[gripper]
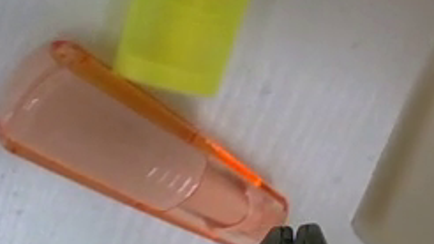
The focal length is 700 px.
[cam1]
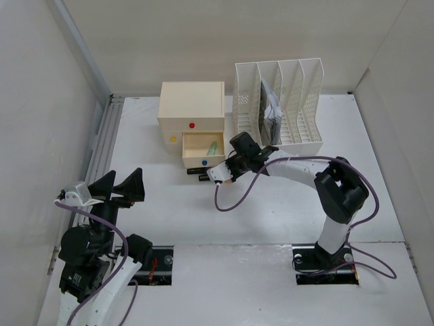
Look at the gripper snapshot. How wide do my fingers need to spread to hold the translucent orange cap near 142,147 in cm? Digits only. 2.5
